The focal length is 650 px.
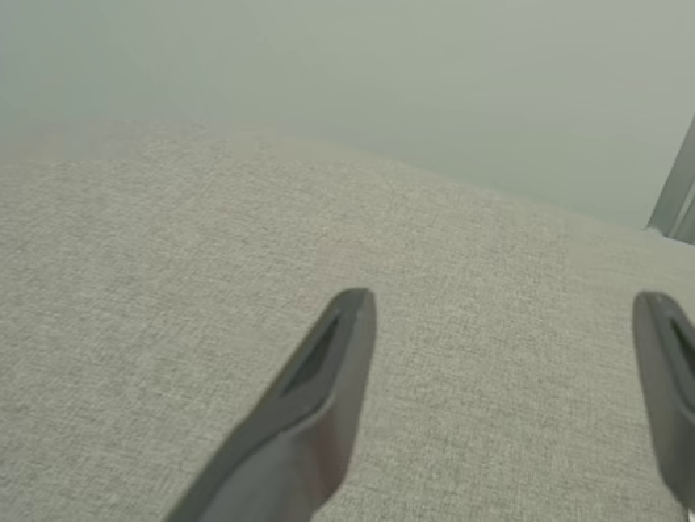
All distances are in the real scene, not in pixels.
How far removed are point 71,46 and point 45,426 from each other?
71.2cm

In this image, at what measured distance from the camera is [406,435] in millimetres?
241

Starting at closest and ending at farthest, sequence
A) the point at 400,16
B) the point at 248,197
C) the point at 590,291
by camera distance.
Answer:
the point at 590,291 < the point at 248,197 < the point at 400,16

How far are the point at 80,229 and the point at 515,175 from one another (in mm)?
530

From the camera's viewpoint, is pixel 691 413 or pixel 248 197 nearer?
pixel 691 413

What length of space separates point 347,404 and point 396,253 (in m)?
0.260

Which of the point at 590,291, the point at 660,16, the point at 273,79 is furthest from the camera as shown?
the point at 273,79

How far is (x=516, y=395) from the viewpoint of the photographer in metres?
0.264

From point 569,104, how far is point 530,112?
0.045 m

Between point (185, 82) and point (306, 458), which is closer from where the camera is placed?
point (306, 458)

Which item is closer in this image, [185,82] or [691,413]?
[691,413]

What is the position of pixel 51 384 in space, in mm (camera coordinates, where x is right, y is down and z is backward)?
(-104, 44, -252)

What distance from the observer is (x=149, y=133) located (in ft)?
1.473

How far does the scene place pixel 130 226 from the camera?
1.127ft

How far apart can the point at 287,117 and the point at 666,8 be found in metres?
0.445

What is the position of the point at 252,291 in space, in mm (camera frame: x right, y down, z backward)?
(-42, 14, -306)

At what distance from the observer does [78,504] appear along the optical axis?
0.702 feet

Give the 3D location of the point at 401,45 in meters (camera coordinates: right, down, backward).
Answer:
(0.060, -0.239, -0.718)

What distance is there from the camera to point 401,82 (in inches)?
29.08

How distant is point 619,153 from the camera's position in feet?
2.295

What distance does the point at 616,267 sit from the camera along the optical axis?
370 millimetres

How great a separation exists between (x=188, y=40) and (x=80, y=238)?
522 mm

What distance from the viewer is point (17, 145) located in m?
0.428
